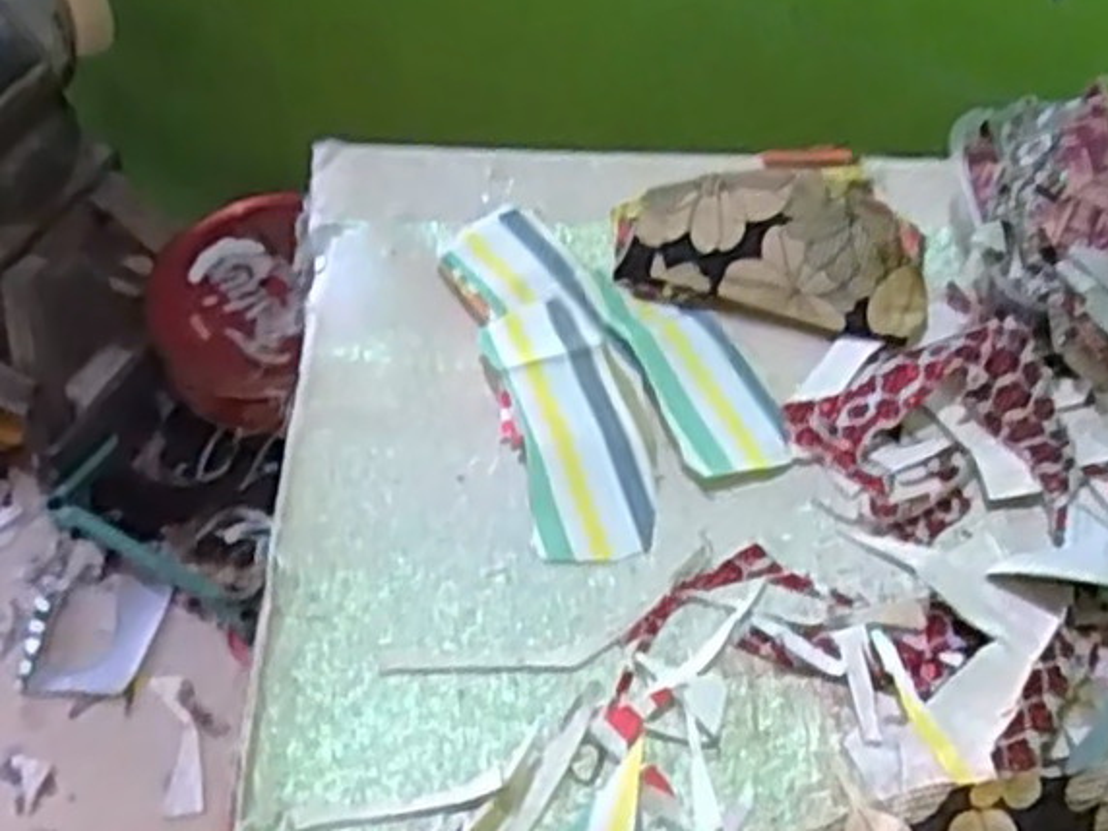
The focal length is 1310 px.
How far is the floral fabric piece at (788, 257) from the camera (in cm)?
65.1
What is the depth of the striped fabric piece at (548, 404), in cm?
60.3
